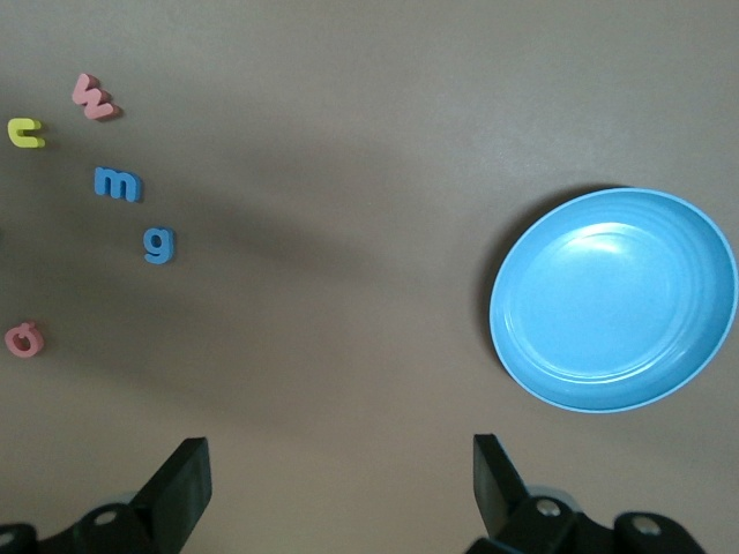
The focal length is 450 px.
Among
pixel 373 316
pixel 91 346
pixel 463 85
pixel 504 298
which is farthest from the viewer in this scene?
pixel 91 346

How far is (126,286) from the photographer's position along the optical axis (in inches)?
16.38

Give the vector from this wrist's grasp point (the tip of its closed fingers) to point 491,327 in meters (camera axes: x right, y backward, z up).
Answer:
(0.111, -0.213, 0.019)

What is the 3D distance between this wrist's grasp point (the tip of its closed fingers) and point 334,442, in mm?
305

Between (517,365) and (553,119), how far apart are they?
0.681 ft

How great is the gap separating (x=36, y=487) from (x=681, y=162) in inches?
28.14

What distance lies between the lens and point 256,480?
18.45 inches

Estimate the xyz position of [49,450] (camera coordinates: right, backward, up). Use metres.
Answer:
(-0.348, -0.476, -0.185)

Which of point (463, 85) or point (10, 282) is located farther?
point (10, 282)

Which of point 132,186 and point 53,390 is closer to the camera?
point 132,186

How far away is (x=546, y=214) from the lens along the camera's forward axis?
0.346 m

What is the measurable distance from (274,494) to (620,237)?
42.0 centimetres

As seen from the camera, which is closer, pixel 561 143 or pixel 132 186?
pixel 561 143

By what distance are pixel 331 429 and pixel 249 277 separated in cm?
17.2

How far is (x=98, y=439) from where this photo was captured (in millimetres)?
467

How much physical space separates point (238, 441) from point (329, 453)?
9.4cm

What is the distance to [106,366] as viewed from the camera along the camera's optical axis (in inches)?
17.40

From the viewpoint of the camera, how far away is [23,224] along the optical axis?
406 mm

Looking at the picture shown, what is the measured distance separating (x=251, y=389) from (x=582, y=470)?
338 mm

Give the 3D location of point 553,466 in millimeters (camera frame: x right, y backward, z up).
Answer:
(181, -441, -187)

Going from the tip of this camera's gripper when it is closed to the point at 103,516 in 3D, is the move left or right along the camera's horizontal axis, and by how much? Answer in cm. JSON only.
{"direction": "left", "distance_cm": 5.1}

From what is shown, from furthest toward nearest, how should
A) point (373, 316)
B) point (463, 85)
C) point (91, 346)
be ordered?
point (91, 346) → point (373, 316) → point (463, 85)

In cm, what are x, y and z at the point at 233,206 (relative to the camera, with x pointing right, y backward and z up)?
(-12.0, -38.8, 6.3)

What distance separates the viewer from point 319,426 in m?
0.445

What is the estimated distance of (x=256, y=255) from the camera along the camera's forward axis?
1.310 feet

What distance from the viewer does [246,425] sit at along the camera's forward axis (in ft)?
1.477

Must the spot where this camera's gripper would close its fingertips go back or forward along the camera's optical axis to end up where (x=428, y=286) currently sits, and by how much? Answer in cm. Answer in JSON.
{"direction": "forward", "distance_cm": 23.3}
